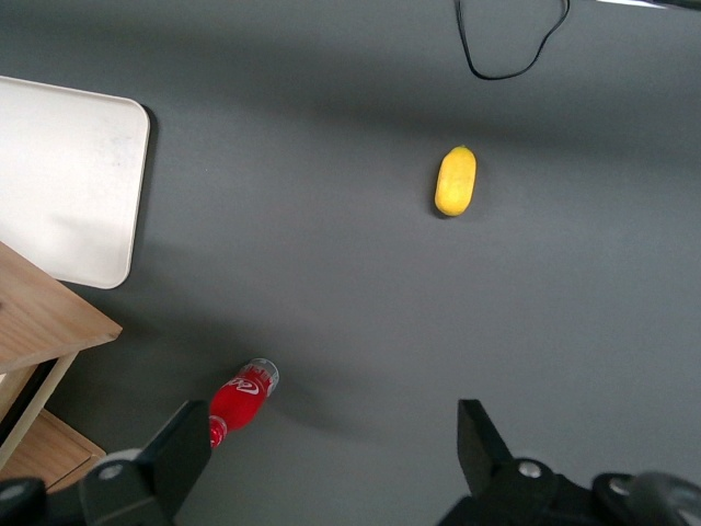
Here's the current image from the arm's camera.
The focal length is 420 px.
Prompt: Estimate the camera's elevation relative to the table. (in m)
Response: The camera is at 0.586 m.

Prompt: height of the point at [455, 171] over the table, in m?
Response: It's 0.049 m up.

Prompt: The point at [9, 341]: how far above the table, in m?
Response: Its height is 0.299 m.

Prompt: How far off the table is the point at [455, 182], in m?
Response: Its height is 0.051 m.

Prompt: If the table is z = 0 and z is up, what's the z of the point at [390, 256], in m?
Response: Its height is 0.000 m.

